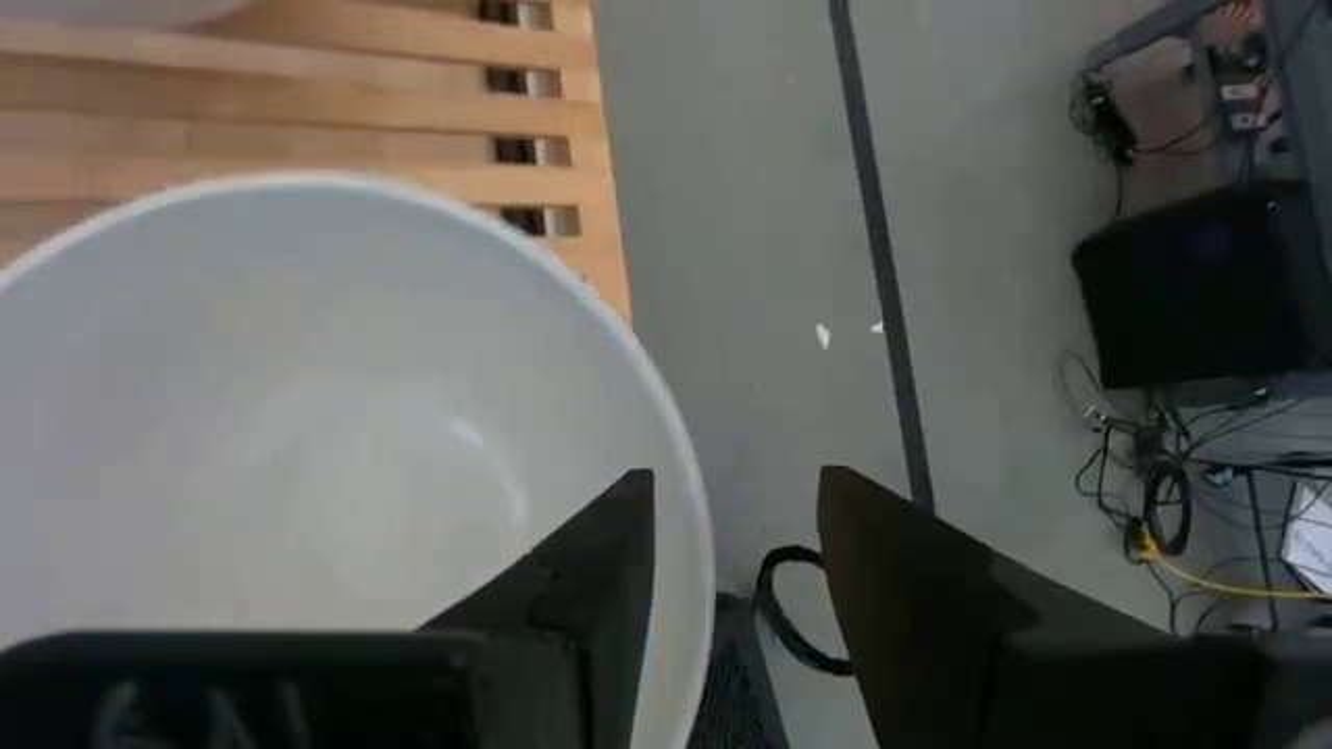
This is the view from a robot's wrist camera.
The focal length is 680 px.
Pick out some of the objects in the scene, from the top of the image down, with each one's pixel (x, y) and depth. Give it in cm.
black power adapter: [1106, 123]; 216.0 cm
white bowl: [338, 402]; 16.4 cm
black cable: [1164, 475]; 203.8 cm
black cable: [764, 600]; 136.2 cm

